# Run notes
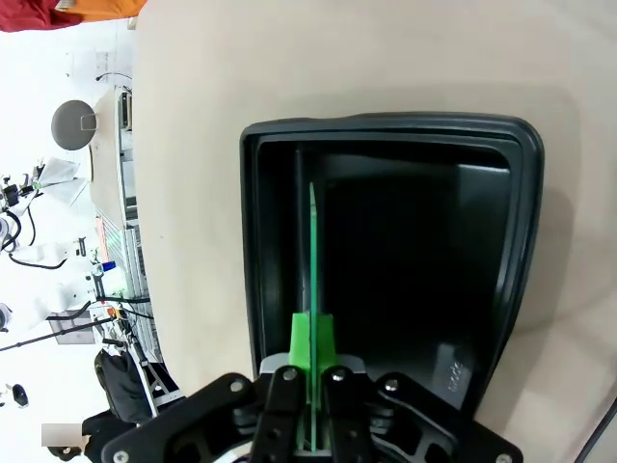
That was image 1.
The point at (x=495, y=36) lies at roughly 95 mm from the camera.
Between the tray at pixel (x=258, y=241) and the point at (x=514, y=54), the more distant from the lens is the tray at pixel (x=258, y=241).
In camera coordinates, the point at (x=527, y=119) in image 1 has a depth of 95 mm.
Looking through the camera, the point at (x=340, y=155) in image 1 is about 162 mm away.
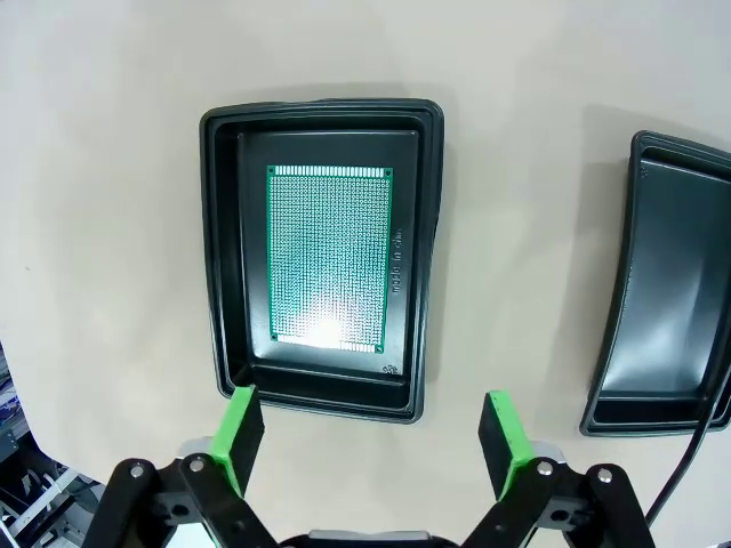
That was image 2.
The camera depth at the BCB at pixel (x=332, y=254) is 255 mm.
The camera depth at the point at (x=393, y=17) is 208 mm.
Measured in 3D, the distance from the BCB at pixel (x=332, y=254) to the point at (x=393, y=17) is 153 mm.
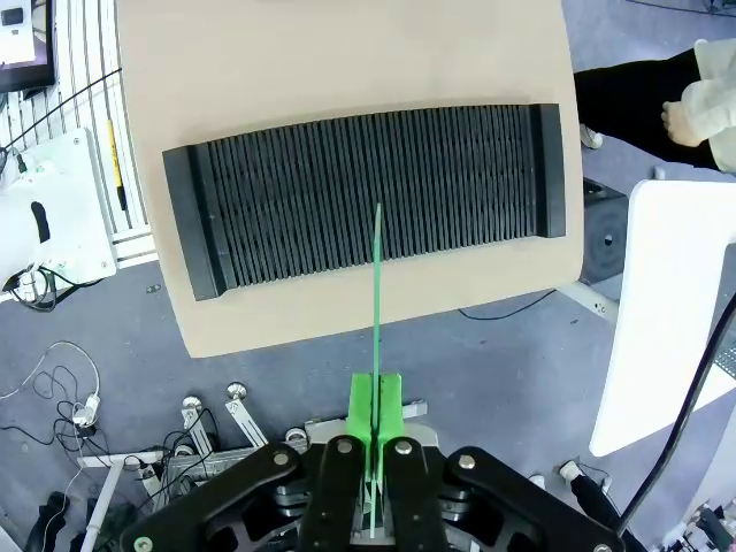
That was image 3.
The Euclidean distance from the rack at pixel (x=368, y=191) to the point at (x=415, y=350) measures 1219 mm.
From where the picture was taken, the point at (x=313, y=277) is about 518 mm away.
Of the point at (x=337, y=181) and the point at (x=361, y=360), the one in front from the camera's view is the point at (x=337, y=181).
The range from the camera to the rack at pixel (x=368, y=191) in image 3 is 479 mm.
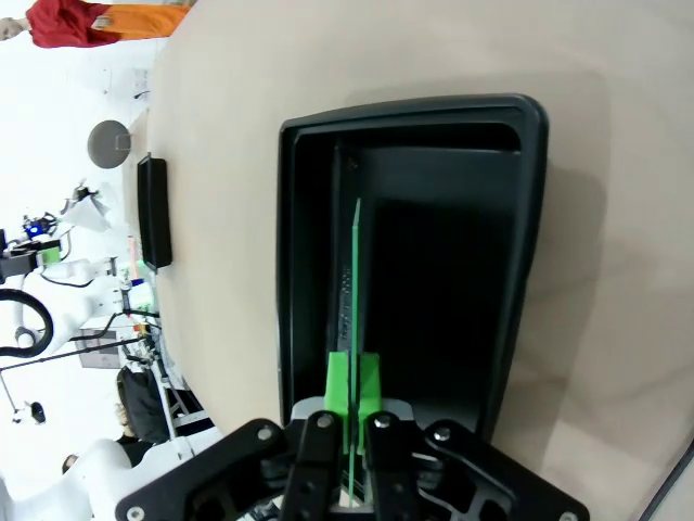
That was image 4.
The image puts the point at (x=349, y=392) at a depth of 131 mm.
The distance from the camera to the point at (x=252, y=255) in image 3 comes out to 476 mm.
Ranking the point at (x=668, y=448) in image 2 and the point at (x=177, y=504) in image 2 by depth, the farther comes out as the point at (x=668, y=448) in image 2.
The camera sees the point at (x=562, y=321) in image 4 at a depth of 120 mm.
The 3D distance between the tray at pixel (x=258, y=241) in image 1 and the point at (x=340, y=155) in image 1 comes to 62 mm.
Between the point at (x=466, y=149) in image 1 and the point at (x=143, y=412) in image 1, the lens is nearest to the point at (x=466, y=149) in image 1.
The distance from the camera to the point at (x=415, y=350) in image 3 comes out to 1626 mm.
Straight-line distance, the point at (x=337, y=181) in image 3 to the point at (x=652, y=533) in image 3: 4417 mm.
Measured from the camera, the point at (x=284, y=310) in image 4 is 210 mm away.
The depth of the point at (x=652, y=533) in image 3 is 2770 mm.
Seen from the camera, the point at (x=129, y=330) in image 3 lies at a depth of 1395 mm.
